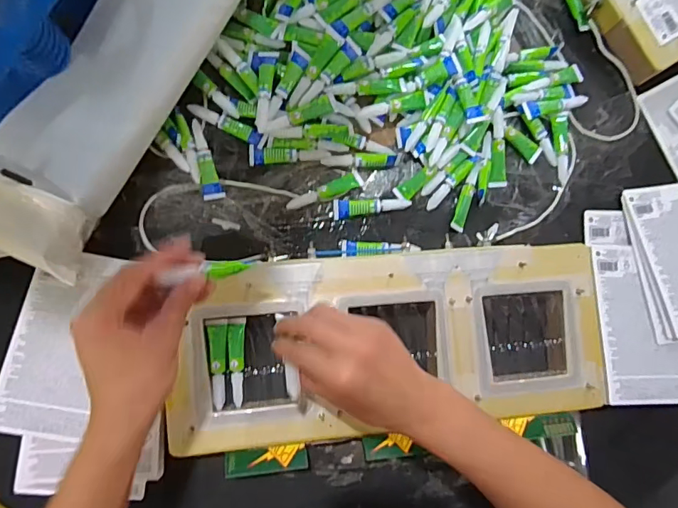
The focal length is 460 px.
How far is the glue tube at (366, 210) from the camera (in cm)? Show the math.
Endpoints: (331, 210), (411, 202)
Real span ≈ 8.5 cm
Apparent span = √((411 - 331)² + (210 - 202)²) = 80 px
Distance = focal length × real span / apparent span = 460 × 8.5 / 80 = 48.9 cm
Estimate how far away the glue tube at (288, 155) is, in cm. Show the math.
Endpoints: (248, 155), (327, 155)
Real span ≈ 8.2 cm
Apparent span = 327 - 248 = 79 px
Distance = focal length × real span / apparent span = 460 × 8.2 / 79 = 47.7 cm
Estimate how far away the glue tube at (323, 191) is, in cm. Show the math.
Endpoints: (289, 210), (360, 176)
Real span ≈ 8.2 cm
Apparent span = √((360 - 289)² + (210 - 176)²) = 79 px
Distance = focal length × real span / apparent span = 460 × 8.2 / 79 = 47.7 cm
